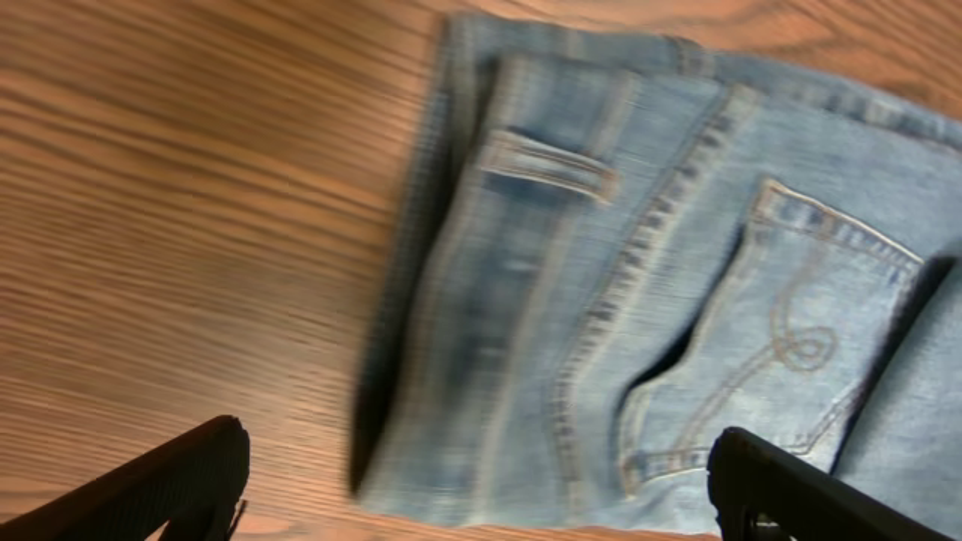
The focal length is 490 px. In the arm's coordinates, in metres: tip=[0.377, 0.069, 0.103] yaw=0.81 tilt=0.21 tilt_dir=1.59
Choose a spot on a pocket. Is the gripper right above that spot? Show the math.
Pocket: at (767, 376)
Going straight down, the gripper lands at: (448, 310)
Offset right in the picture ≈ 0.157 m
Offset up in the picture ≈ -0.058 m
Picture right, in the arm's axes = (cos(yaw), sin(yaw)) = (cos(0.81), sin(0.81)) = (0.689, 0.724)
Picture up, in the arm's axes = (-sin(yaw), cos(yaw)) = (-0.724, 0.689)
Move = offset right * picture right + offset up * picture up = 0.157 * (0.689, 0.724) + (-0.058) * (-0.724, 0.689) = (0.150, 0.074) m
Target = tip + move = (0.377, 0.069) + (0.150, 0.074) = (0.527, 0.143) m
Length of the move = sqrt(0.150^2 + 0.074^2) = 0.167 m
Lined up (within 0.02 m)? 0.167 >= 0.02, so no
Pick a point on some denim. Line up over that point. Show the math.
Denim: at (683, 203)
Going straight down, the gripper lands at: (448, 310)
Offset right in the picture ≈ 0.087 m
Offset up in the picture ≈ 0.032 m
Picture right, in the arm's axes = (cos(yaw), sin(yaw)) = (cos(0.81), sin(0.81)) = (0.689, 0.724)
Picture up, in the arm's axes = (-sin(yaw), cos(yaw)) = (-0.724, 0.689)
Move = offset right * picture right + offset up * picture up = 0.087 * (0.689, 0.724) + 0.032 * (-0.724, 0.689) = (0.037, 0.085) m
Target = tip + move = (0.377, 0.069) + (0.037, 0.085) = (0.414, 0.154) m
Length of the move = sqrt(0.037^2 + 0.085^2) = 0.093 m
Lined up to begin with (within 0.02 m)? 0.093 >= 0.02, so no
